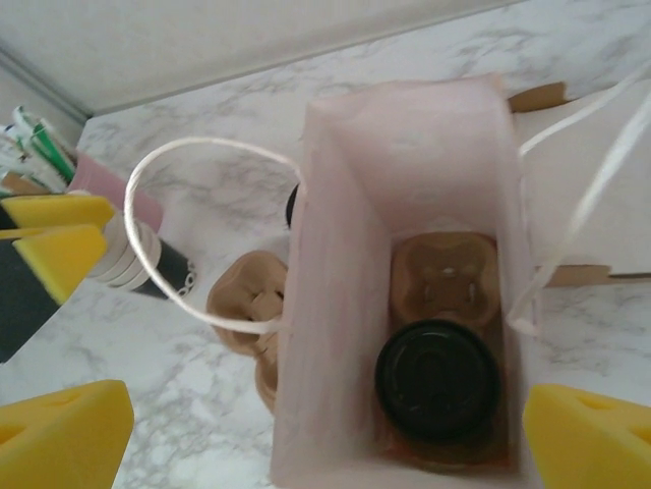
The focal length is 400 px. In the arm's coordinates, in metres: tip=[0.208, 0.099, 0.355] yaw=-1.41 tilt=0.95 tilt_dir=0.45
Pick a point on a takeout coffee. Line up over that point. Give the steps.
Takeout coffee: pixel (438, 380)
Going straight down, the gripper lands at: (442, 433)
Error right in the image ≈ 0.000 m
Error up in the image ≈ 0.033 m
Image right, in the arm's axes = (cos(yaw), sin(yaw)) = (cos(-1.41), sin(-1.41)) = (0.160, -0.987)
Image up, in the arm's axes = (-sin(yaw), cos(yaw)) = (0.987, 0.160)
Move = error right × image right + error up × image up = 0.000 × (0.160, -0.987) + 0.033 × (0.987, 0.160) = (0.033, 0.005) m
Goal = tip + move = (0.208, 0.099) + (0.033, 0.005) = (0.241, 0.104) m
Distance to move = √(0.033² + 0.005²) = 0.033 m
Already lined up (within 0.02 m)? 0.033 ≥ 0.02, so no
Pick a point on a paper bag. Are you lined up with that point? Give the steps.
Paper bag: pixel (337, 306)
Going straight down, the gripper lands at: (442, 433)
Error right in the image ≈ -0.054 m
Error up in the image ≈ 0.078 m
Image right, in the arm's axes = (cos(yaw), sin(yaw)) = (cos(-1.41), sin(-1.41)) = (0.160, -0.987)
Image up, in the arm's axes = (-sin(yaw), cos(yaw)) = (0.987, 0.160)
Move = error right × image right + error up × image up = -0.054 × (0.160, -0.987) + 0.078 × (0.987, 0.160) = (0.068, 0.066) m
Goal = tip + move = (0.208, 0.099) + (0.068, 0.066) = (0.276, 0.165) m
Distance to move = √(0.068² + 0.066²) = 0.095 m
Lined up (within 0.02 m)? 0.095 ≥ 0.02, so no
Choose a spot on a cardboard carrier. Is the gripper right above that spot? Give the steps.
Cardboard carrier: pixel (444, 270)
Going straight down, the gripper lands at: (442, 433)
Error right in the image ≈ 0.005 m
Error up in the image ≈ 0.167 m
Image right, in the arm's axes = (cos(yaw), sin(yaw)) = (cos(-1.41), sin(-1.41)) = (0.160, -0.987)
Image up, in the arm's axes = (-sin(yaw), cos(yaw)) = (0.987, 0.160)
Move = error right × image right + error up × image up = 0.005 × (0.160, -0.987) + 0.167 × (0.987, 0.160) = (0.166, 0.022) m
Goal = tip + move = (0.208, 0.099) + (0.166, 0.022) = (0.374, 0.121) m
Distance to move = √(0.166² + 0.022²) = 0.167 m
Lined up (within 0.02 m)? 0.167 ≥ 0.02, so no
